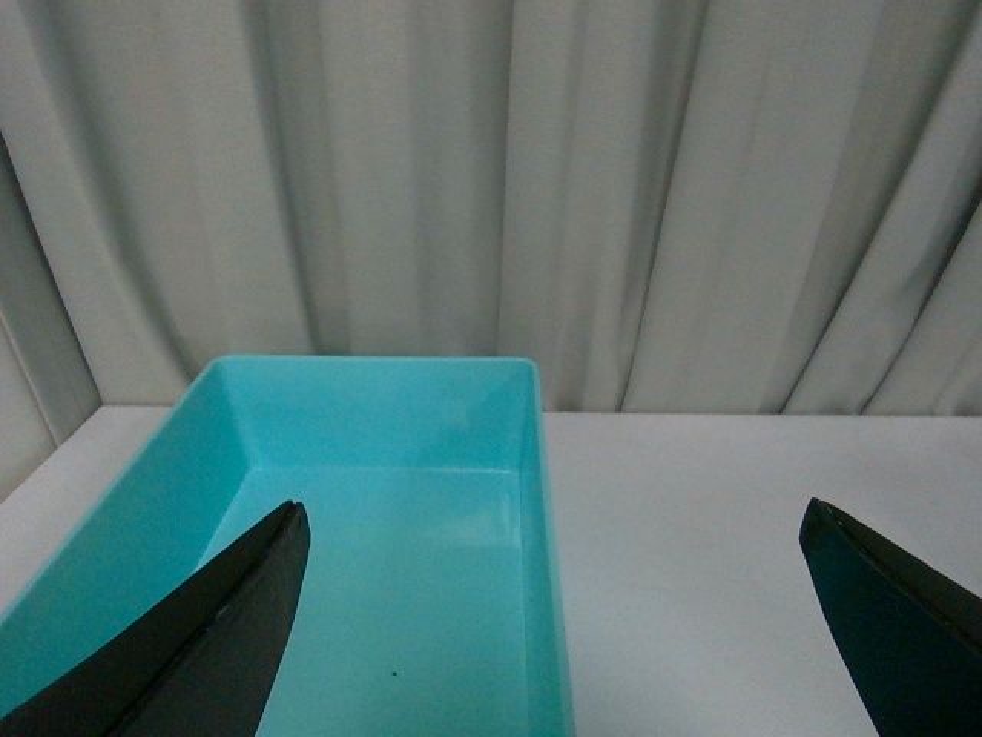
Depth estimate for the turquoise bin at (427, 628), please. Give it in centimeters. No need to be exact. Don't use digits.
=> thirty-seven centimetres
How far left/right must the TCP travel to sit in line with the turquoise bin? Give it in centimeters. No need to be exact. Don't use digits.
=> left: five centimetres
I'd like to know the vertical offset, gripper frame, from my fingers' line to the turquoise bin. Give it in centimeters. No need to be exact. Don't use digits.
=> down: twenty-five centimetres
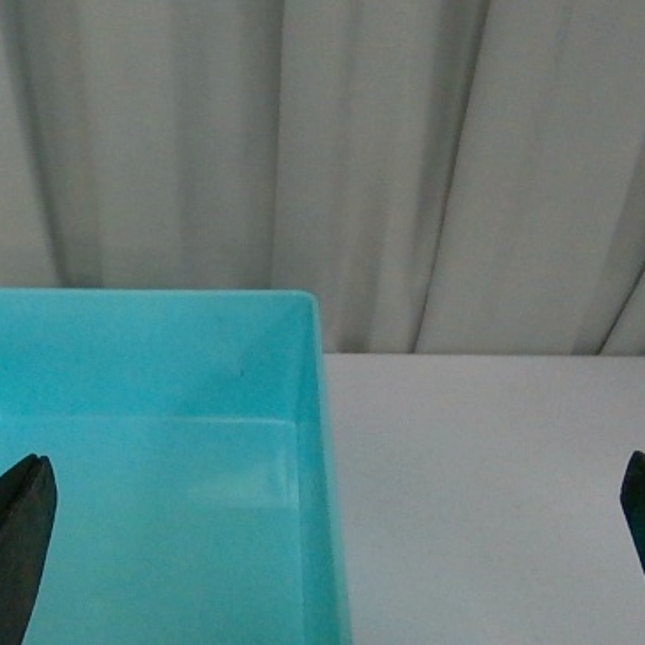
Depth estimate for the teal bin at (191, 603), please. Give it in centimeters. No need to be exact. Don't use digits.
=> thirty-seven centimetres
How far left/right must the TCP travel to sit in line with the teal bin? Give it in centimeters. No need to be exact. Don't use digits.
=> left: five centimetres
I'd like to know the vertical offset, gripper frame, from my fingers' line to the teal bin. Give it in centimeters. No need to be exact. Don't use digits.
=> down: twenty-five centimetres
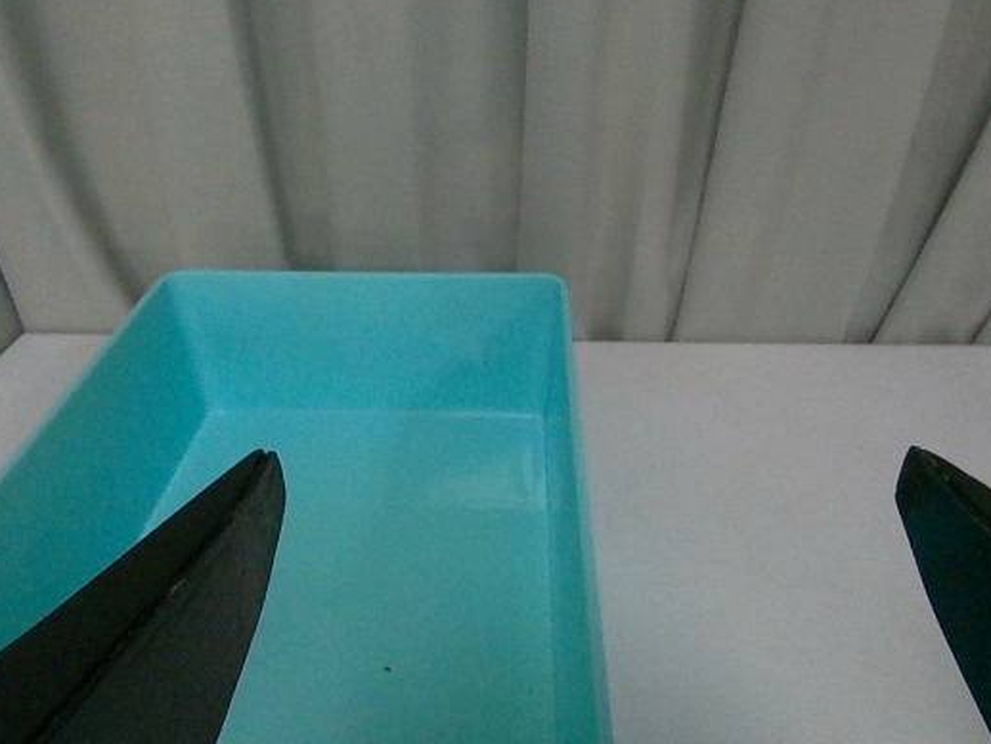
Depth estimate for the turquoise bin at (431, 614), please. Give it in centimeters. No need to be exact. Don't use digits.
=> thirty-seven centimetres
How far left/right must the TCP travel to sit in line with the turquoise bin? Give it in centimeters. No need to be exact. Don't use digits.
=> left: five centimetres
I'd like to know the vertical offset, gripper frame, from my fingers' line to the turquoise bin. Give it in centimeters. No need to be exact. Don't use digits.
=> down: twenty-five centimetres
